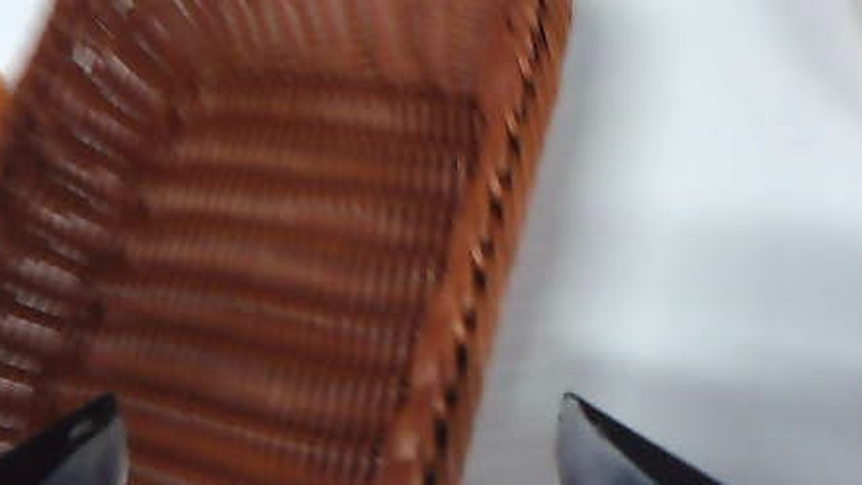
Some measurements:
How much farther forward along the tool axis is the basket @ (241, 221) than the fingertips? Approx. 0.206 m
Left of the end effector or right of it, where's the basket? Left
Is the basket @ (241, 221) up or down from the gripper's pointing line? Down
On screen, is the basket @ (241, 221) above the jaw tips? Yes
